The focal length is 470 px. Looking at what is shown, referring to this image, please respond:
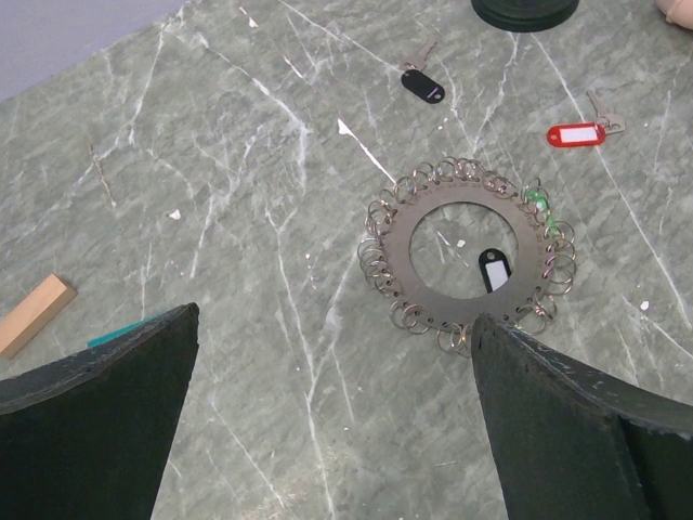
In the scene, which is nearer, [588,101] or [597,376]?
[597,376]

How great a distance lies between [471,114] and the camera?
438mm

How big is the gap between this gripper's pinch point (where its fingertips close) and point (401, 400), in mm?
212

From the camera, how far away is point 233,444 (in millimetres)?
343

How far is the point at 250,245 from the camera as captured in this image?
0.41 metres

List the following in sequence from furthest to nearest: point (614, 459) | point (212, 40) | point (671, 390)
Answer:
point (212, 40) → point (671, 390) → point (614, 459)

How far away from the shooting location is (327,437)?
0.34 m

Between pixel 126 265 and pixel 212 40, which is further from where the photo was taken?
pixel 212 40

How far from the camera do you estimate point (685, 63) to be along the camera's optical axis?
1.407ft

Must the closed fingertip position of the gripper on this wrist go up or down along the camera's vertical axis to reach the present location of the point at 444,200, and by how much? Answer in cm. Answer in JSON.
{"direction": "up", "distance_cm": 6.9}

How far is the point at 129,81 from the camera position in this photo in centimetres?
52.2

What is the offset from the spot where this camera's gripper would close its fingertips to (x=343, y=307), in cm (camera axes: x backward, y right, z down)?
(-22.6, 0.2, 1.9)

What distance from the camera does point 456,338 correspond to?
35.2 cm

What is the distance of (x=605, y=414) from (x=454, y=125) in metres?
0.40

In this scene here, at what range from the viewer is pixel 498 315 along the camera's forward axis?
0.35 m

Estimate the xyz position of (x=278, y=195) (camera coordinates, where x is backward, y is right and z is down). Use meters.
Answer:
(-0.430, -0.062, -0.059)

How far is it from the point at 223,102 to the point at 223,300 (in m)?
0.22

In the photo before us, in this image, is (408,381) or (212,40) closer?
(408,381)

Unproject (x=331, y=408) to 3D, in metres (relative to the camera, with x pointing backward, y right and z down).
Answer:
(-0.344, -0.011, 0.110)

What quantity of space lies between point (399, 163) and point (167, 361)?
33.7cm

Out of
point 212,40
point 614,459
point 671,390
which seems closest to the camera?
point 614,459

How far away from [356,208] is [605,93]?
256mm

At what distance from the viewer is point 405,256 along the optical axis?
38.5 centimetres

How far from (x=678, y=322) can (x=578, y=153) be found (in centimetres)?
16.0

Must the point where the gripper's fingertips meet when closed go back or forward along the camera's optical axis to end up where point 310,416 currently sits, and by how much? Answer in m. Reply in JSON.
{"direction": "forward", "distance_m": 0.194}

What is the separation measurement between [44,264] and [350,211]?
0.29 meters

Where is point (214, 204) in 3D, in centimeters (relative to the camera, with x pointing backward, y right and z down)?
(-43.6, -12.2, -5.2)
